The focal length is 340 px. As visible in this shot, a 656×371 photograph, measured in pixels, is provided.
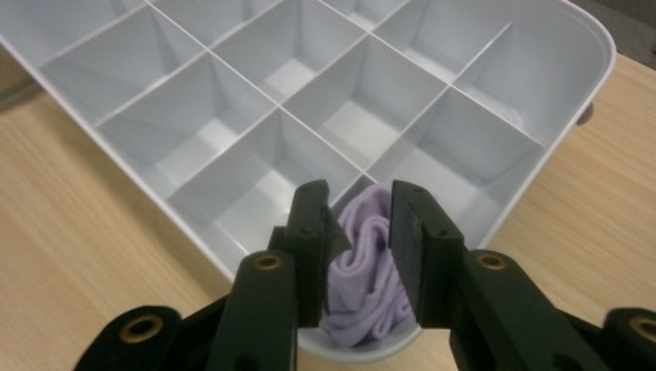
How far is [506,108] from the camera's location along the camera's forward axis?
0.251 metres

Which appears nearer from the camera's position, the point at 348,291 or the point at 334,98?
the point at 348,291

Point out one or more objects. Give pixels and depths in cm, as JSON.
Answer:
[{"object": "lilac cloth", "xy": [370, 297], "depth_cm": 13.6}, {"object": "tray", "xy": [602, 53], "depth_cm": 18.2}]

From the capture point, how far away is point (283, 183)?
22.5 cm

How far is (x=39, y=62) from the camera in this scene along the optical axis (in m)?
0.192

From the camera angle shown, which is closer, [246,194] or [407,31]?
[246,194]

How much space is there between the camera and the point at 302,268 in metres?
0.075

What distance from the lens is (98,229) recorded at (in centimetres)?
21.3

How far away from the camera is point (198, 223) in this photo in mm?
197

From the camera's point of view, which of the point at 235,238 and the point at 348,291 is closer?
the point at 348,291

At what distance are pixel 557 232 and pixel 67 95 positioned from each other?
0.332m

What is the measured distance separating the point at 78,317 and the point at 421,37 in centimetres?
30.4

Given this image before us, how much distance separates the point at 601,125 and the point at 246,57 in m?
0.270

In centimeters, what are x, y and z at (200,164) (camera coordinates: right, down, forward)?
(-8.7, -1.5, 23.0)

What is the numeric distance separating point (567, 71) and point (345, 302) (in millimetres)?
194

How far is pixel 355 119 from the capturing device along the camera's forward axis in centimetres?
24.7

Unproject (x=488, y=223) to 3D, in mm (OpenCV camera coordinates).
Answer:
(74, 17, 154)

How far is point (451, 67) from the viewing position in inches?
10.47
